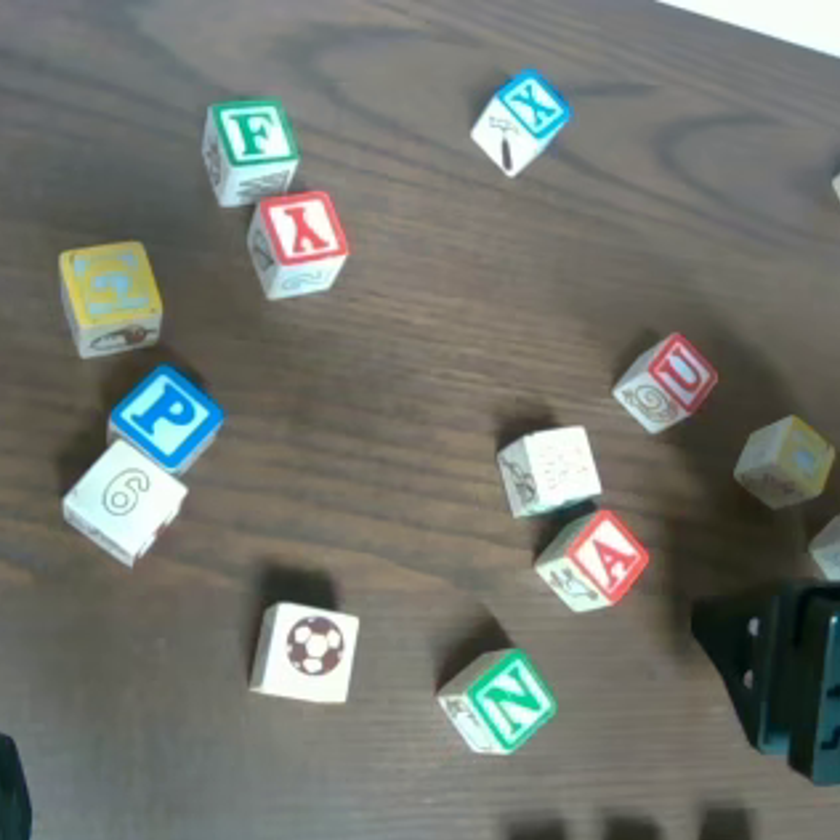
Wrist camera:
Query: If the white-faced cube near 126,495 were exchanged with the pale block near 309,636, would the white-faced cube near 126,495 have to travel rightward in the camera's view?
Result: yes
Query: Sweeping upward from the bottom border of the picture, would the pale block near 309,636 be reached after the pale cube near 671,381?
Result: no
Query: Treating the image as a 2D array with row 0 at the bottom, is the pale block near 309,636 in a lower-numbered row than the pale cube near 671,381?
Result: yes
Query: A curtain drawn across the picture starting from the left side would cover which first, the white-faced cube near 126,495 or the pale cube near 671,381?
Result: the white-faced cube
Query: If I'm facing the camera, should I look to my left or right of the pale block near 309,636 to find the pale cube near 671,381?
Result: left
